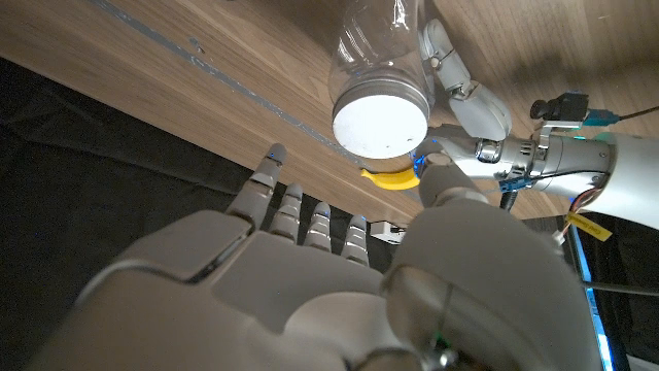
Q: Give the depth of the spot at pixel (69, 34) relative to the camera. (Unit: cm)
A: 31.4 centimetres.
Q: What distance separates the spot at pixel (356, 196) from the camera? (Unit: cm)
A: 66.4 centimetres.
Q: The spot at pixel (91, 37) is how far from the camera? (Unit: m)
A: 0.314 metres.
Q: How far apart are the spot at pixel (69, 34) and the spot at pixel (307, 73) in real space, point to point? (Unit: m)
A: 0.329 metres.
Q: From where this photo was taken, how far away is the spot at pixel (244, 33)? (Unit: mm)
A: 280 millimetres.
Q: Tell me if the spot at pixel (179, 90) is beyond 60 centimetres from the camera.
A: No.
